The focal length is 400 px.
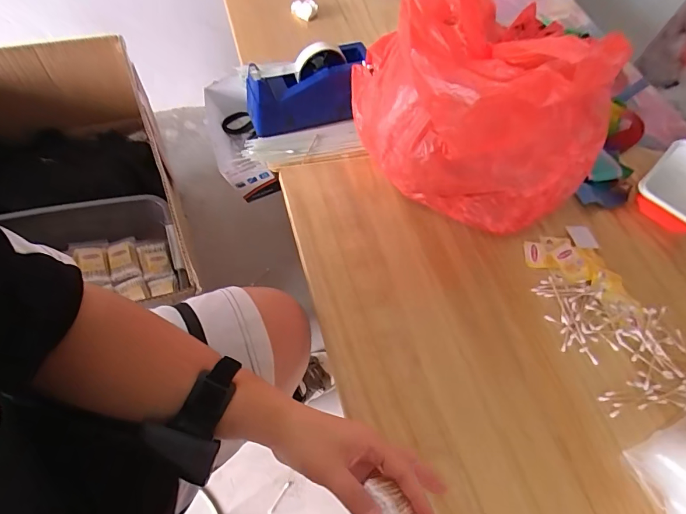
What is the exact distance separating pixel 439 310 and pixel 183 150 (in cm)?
121.1

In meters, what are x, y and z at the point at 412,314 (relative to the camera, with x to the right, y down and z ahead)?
(0.091, 0.076, 0.537)

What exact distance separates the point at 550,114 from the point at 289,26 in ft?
2.152

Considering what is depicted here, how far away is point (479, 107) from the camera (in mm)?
440

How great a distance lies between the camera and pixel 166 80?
1.606 m

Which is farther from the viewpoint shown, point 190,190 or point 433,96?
point 190,190

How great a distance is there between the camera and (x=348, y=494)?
333mm

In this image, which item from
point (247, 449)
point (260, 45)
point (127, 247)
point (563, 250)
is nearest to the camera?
point (563, 250)

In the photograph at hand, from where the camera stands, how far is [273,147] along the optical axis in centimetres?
66.9

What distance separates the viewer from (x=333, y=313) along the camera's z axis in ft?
1.787

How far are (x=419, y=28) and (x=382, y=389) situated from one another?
0.427 m

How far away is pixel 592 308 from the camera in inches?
22.45

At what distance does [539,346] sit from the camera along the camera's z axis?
0.539 m

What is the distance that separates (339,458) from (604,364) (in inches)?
15.20

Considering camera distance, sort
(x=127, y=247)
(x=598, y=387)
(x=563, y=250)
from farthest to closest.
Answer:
(x=127, y=247)
(x=563, y=250)
(x=598, y=387)

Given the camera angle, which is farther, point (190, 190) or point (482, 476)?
point (190, 190)

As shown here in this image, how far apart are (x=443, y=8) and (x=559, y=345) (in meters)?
0.437

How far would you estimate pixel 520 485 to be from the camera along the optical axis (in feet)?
1.493

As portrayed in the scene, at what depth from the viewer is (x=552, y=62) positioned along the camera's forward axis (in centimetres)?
41.3

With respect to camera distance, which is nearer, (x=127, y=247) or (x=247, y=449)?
(x=127, y=247)

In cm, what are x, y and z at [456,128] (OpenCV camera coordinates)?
(12.4, -14.2, 46.6)

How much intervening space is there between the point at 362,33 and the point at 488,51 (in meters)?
0.483

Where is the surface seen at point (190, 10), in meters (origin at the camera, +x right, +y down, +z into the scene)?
(-0.501, -0.803, 1.324)
